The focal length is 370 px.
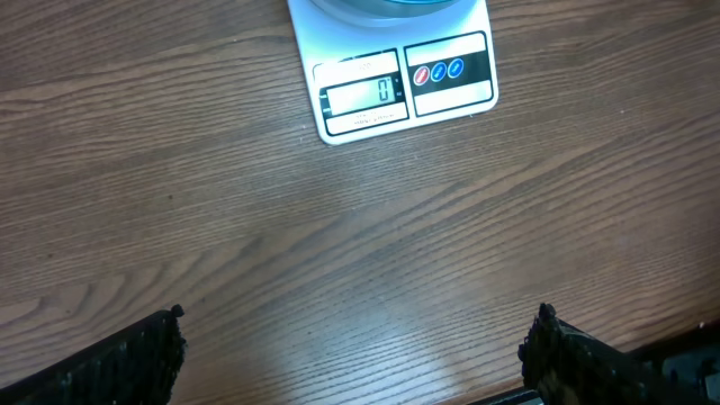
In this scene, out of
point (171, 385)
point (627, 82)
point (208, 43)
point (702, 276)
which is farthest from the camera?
point (702, 276)

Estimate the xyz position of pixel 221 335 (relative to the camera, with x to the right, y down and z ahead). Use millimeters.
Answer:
(-121, 115, 314)

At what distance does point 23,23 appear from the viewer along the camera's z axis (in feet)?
0.91

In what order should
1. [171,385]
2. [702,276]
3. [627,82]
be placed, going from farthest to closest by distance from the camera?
[702,276], [627,82], [171,385]

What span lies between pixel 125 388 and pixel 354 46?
0.27 meters

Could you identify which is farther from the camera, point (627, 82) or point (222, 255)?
point (627, 82)

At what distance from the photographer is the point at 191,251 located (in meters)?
0.30

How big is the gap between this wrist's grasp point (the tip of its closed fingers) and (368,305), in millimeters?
237

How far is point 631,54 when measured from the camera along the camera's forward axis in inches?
12.85

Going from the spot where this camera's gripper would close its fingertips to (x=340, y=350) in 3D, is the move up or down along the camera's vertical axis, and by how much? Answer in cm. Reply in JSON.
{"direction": "down", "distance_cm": 9.8}

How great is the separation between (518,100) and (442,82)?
0.08m

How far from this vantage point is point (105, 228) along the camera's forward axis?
0.973 ft

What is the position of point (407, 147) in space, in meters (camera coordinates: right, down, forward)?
(0.040, -0.047, 0.315)

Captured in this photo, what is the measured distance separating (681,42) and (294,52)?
0.35 m

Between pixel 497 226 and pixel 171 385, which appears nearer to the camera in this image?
pixel 171 385

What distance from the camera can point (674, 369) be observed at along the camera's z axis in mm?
341

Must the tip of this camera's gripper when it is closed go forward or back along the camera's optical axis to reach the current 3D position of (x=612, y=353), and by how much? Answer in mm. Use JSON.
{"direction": "back", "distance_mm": 24}

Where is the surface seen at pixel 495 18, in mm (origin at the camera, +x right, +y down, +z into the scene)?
(115, -159, 312)

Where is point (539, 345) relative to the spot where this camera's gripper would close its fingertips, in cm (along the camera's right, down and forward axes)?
(4.8, 0.4, 0.1)

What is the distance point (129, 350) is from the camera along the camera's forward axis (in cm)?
7.6

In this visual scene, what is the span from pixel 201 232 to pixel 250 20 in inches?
6.99

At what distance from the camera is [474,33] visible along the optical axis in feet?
0.95

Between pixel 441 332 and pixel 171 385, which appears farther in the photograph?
pixel 441 332

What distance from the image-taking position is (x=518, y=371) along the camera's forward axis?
13.56 inches

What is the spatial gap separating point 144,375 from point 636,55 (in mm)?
422

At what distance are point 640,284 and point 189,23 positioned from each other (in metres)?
0.47

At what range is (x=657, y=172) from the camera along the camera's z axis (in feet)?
1.11
